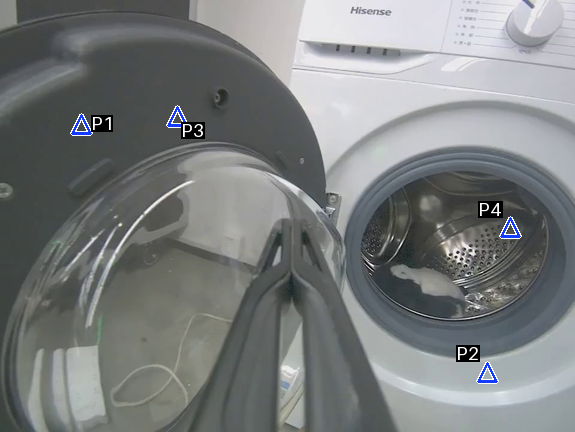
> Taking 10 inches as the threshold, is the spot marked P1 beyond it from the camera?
Nope
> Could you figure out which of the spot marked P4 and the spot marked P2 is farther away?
The spot marked P4
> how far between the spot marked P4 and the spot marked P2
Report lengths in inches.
13.8 inches
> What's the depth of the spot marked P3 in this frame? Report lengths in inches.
8.0 inches
